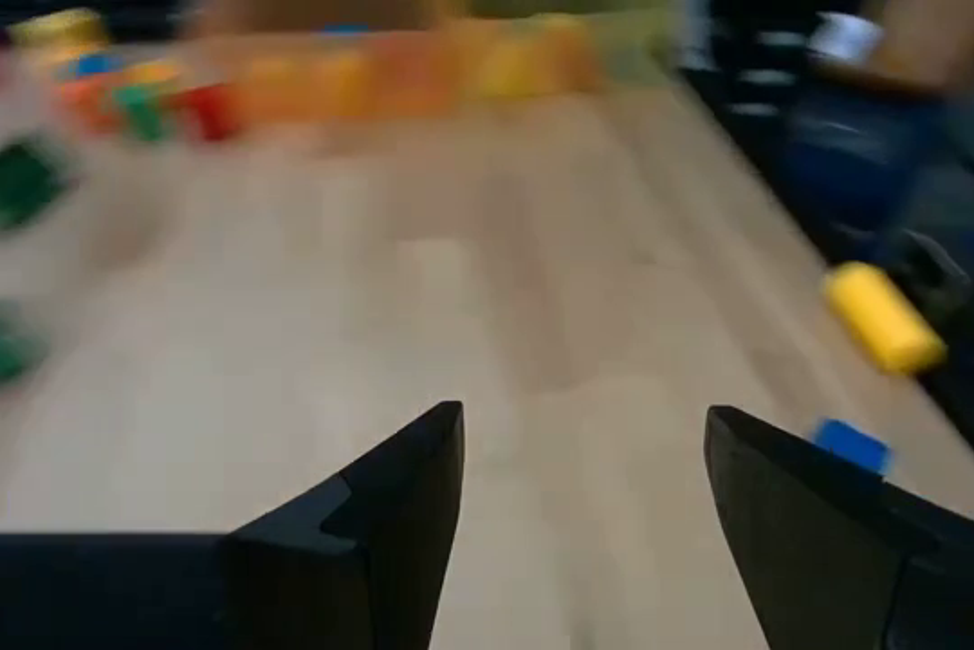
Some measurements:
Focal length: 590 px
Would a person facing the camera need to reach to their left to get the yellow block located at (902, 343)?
yes
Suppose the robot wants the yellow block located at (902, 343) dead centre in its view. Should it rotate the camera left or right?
right
